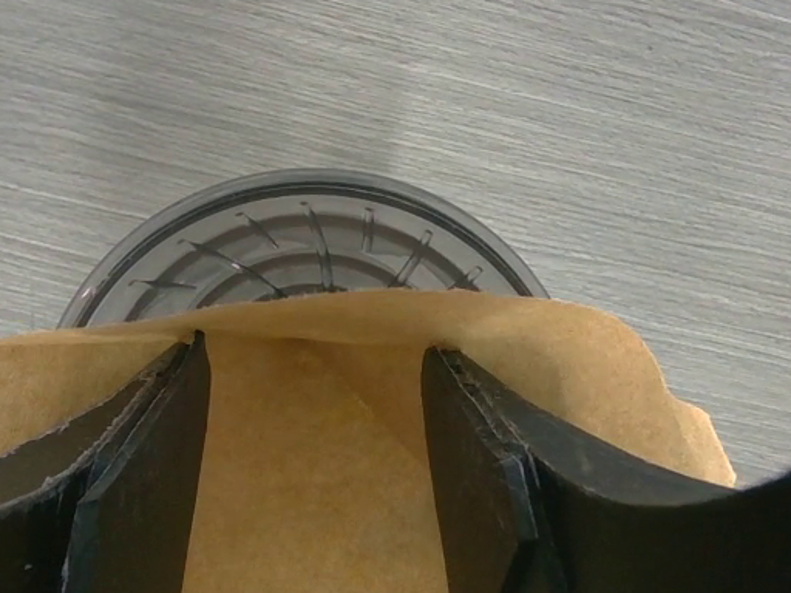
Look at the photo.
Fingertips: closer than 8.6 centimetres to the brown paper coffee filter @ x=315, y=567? yes
